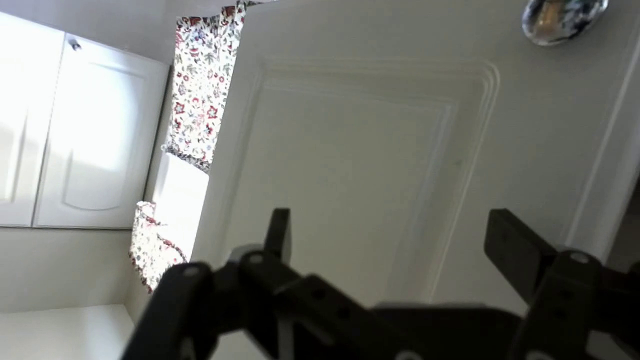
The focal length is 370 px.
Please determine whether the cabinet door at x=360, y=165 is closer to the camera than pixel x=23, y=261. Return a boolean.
true

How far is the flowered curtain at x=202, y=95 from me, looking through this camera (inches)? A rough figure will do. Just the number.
47

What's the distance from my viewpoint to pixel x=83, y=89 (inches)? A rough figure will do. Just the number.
57

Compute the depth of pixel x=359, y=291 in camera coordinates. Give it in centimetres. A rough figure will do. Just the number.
24

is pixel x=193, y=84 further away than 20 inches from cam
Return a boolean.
true

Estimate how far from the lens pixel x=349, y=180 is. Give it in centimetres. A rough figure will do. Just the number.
26

